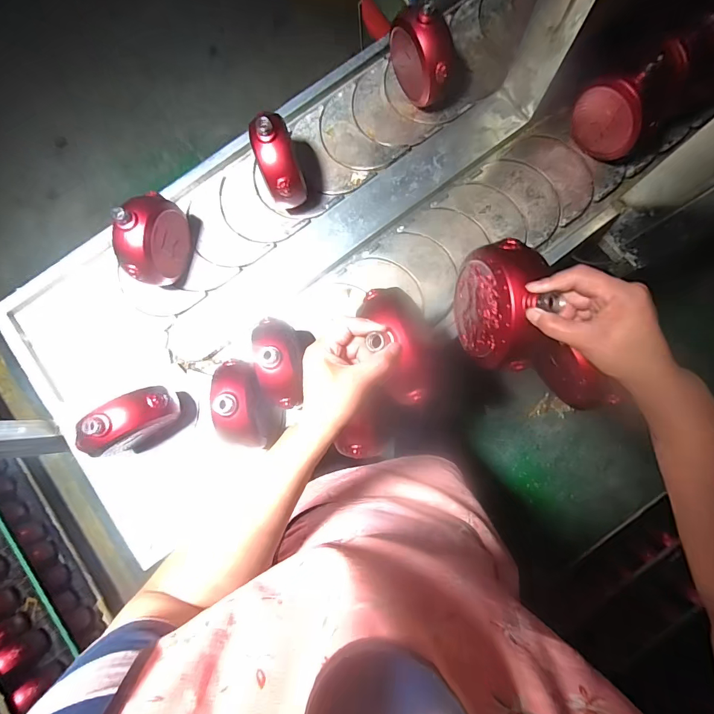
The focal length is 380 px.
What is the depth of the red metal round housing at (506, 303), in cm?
40.9
